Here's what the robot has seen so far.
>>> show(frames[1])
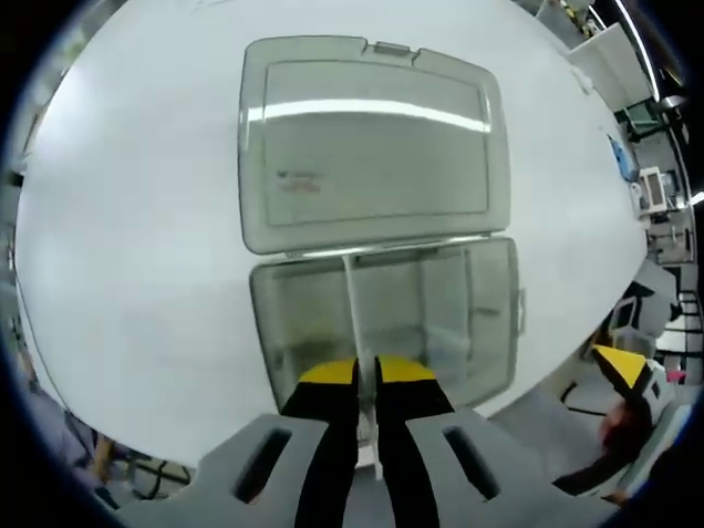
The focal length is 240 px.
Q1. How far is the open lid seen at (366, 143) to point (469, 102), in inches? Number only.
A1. 3.2

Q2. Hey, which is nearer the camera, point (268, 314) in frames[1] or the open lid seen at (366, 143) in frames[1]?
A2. open lid seen at (366, 143) in frames[1]

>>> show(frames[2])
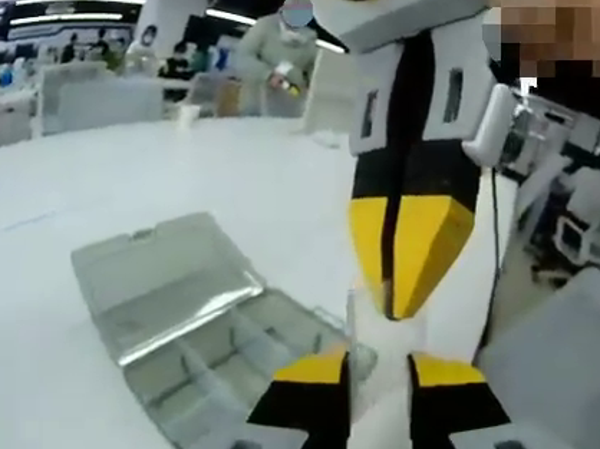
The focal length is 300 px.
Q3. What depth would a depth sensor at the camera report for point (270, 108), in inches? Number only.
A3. 58.3

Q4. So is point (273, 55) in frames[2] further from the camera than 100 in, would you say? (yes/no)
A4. No.

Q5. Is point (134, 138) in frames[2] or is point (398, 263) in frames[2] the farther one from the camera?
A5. point (134, 138) in frames[2]

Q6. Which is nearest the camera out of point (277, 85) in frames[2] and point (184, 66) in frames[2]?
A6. point (277, 85) in frames[2]

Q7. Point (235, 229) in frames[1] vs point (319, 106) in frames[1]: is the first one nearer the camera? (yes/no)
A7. No.

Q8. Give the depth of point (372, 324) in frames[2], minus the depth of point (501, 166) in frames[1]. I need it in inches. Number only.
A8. -1.1

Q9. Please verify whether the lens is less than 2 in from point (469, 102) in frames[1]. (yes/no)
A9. No.

